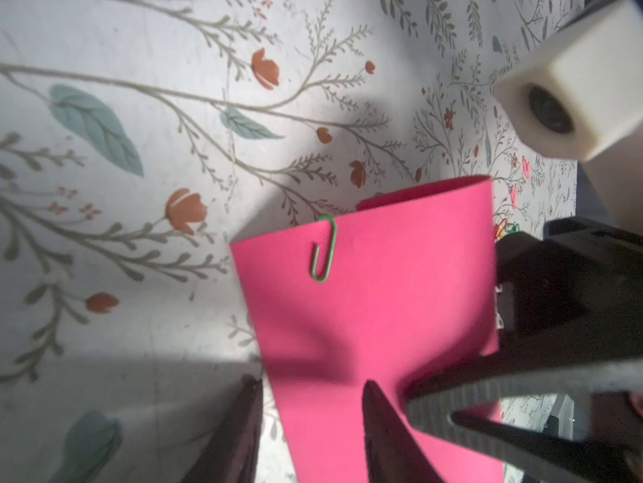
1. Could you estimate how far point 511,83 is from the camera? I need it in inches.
3.9 inches.
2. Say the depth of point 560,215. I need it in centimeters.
42.5 centimeters.
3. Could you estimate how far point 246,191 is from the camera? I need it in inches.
3.6 inches.
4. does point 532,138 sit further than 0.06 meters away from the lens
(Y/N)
Y.
